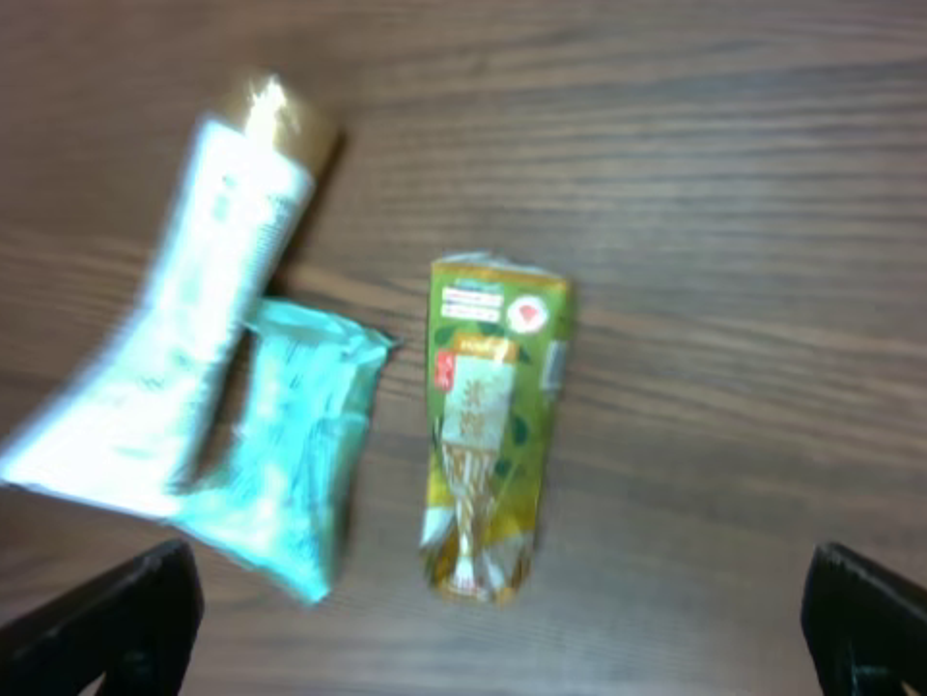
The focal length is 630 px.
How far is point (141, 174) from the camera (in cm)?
31.5
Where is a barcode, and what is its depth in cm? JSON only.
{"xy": [553, 370], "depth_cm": 25.1}
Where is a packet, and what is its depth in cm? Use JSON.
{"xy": [501, 302], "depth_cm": 24.1}
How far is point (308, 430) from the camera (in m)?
0.274
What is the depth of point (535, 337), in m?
0.242
